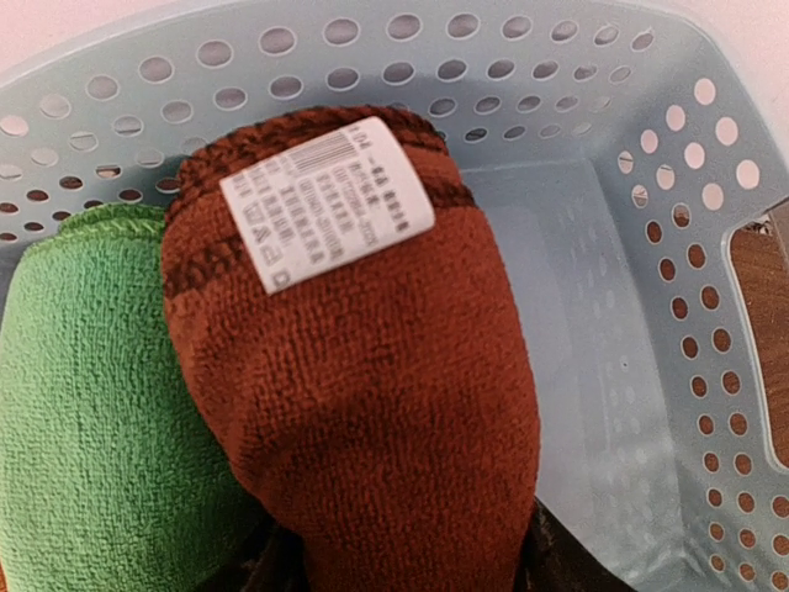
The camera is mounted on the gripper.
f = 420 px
**Vertically, in the gripper's view, how far is the white tag at (340, 196) from the jaws' center line?
A) 7.5 centimetres up
B) 7.5 centimetres down**
A

**Are my finger tips less than 3 centimetres off from the green towel at (121, 498)?
A) Yes
B) No**
B

**Left or right: which way must the jaws travel to line up with the white tag at (340, 196)?
A) left
B) right**
A

